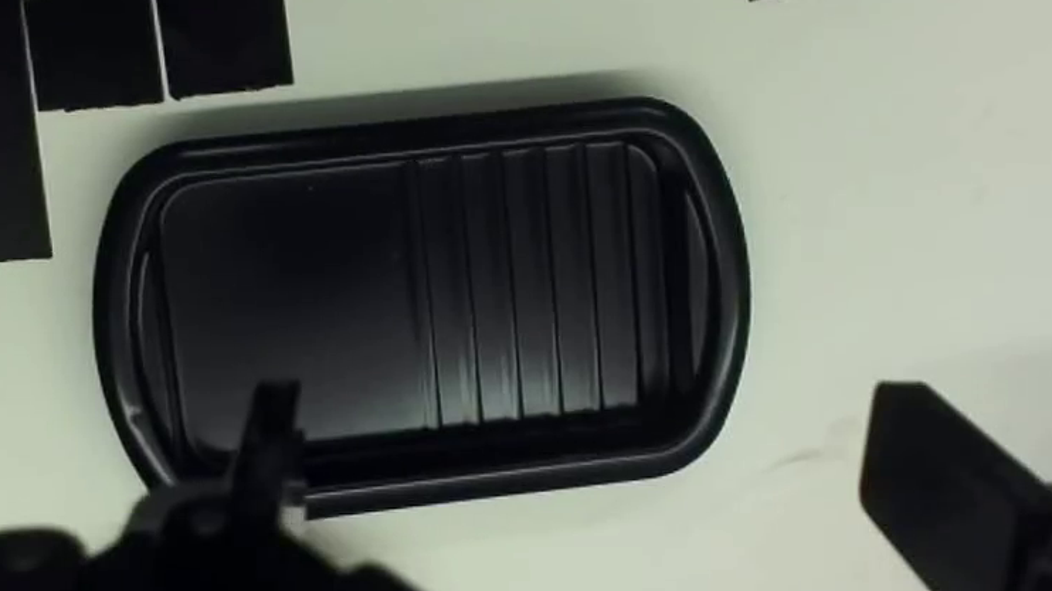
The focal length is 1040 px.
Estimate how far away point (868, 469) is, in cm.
15.9
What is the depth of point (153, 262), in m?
0.425
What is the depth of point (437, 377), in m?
0.440
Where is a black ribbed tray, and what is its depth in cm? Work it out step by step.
Location: (474, 269)
Endpoints: (96, 344), (748, 281)
Size in pixels = sqrt((748 - 96)^2 + (344 - 281)^2) = 655 px
Real size ≈ 27.0 cm
Distance = focal length * real size / size in pixels = 1040 * 27.0 / 655 = 42.9 cm
